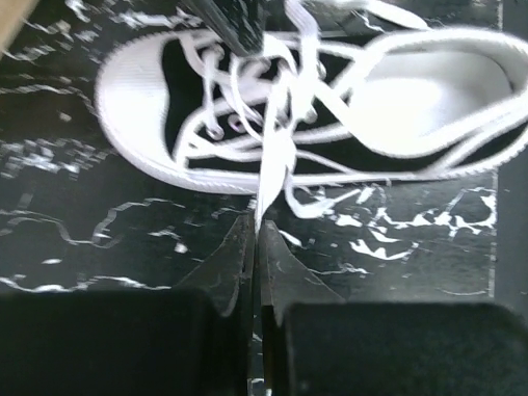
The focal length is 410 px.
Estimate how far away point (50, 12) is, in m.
0.293
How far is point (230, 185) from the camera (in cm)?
24.1
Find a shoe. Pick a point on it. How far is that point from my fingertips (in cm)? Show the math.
Where the fingertips would meet: pixel (260, 228), depth ≈ 14.9 cm
Shoe: pixel (417, 104), depth ≈ 22.1 cm
Forward = object depth - fingertip depth = 22.1 - 14.9 = 7.2 cm
Right of the fingertips ≈ 8.5 cm
Down from the fingertips ≈ -5.9 cm
Distance = √(forward² + right² + down²) = √(7.2² + 8.5² + (-5.9)²) = 12.6 cm
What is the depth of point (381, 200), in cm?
25.4
